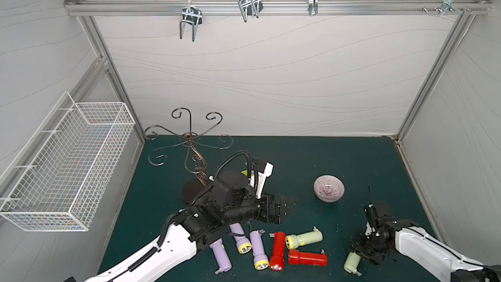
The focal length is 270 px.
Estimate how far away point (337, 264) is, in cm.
87.1
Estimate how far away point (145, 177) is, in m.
1.09
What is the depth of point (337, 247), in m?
0.90
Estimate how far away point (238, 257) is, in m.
0.88
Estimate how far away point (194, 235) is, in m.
0.51
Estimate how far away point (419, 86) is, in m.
1.07
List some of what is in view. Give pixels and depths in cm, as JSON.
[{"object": "red flashlight horizontal", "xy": [304, 259], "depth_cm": 85.0}, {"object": "pink striped bowl", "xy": [330, 188], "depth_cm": 104.6}, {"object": "copper wire jewelry stand", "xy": [195, 192], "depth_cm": 101.9}, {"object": "red flashlight upright", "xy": [277, 261], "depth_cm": 85.7}]
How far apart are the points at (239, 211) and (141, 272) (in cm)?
22.5
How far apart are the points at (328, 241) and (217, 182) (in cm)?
53.0
